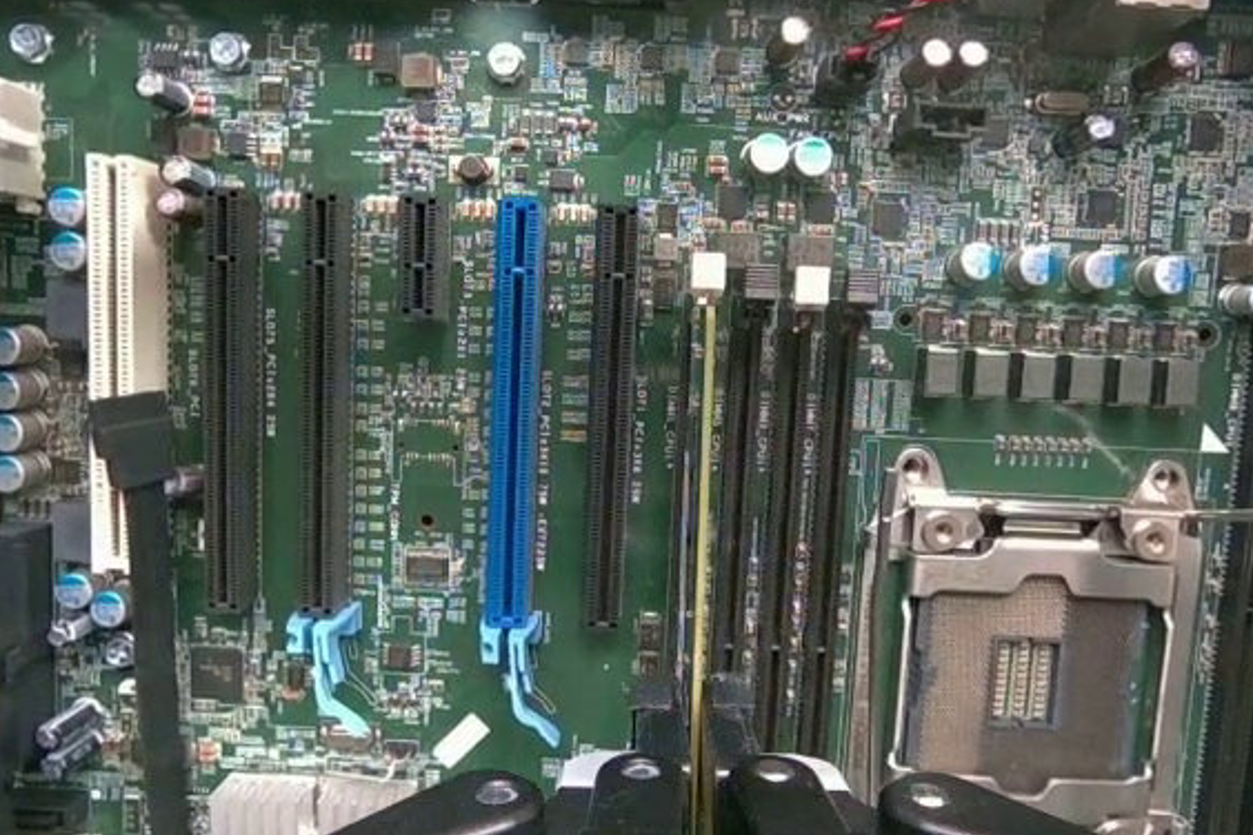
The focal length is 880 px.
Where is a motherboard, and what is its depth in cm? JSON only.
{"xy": [603, 354], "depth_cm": 18.4}
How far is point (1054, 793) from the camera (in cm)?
19.5
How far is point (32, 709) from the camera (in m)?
0.191
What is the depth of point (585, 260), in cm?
19.0
